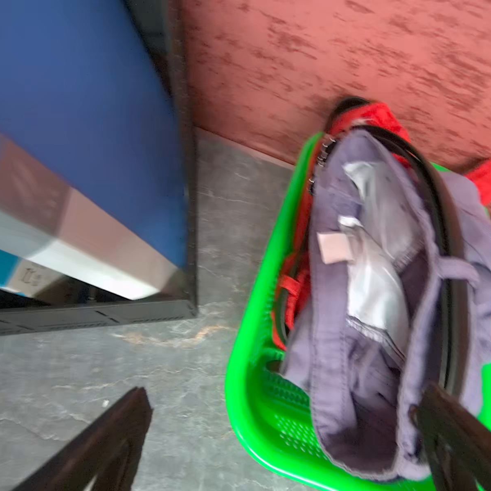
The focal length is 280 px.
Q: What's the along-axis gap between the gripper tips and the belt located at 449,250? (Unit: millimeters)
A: Around 117 mm forward.
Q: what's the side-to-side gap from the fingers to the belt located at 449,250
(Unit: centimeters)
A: Roughly 12.3 cm to the right for the belt located at 449,250.
